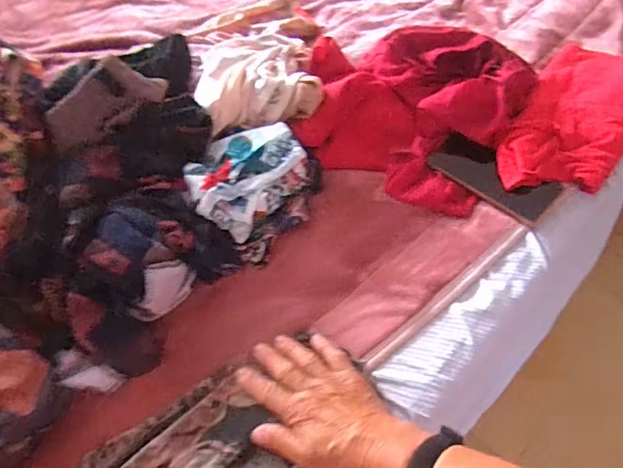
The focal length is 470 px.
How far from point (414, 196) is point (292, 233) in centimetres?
16.4

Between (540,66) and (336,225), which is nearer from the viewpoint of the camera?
(336,225)

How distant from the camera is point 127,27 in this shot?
3.211ft

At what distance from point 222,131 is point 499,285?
413mm

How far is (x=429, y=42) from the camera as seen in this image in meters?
0.695

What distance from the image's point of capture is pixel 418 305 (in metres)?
0.516

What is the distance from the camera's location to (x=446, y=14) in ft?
2.830

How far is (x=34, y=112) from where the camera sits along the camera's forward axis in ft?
1.988

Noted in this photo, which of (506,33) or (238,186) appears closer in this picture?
(238,186)

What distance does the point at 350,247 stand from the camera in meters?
0.578

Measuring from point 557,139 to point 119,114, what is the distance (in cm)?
56.0

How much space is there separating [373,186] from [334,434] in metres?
0.324

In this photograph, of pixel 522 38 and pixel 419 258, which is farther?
pixel 522 38

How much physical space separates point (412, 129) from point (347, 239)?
7.61 inches

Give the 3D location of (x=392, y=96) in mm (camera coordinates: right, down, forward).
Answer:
(117, -197, 667)

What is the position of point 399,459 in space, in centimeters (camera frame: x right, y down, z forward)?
(7.2, 18.2, 37.5)

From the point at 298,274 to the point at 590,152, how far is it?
397 mm

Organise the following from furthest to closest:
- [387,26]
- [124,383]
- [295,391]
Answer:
[387,26]
[124,383]
[295,391]

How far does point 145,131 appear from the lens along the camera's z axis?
63.4cm

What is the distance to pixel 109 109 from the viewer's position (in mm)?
605

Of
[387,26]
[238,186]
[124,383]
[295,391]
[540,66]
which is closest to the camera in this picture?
[295,391]

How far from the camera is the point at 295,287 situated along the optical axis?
0.562m

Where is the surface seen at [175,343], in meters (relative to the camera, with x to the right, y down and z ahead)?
(-0.150, 0.121, 0.536)
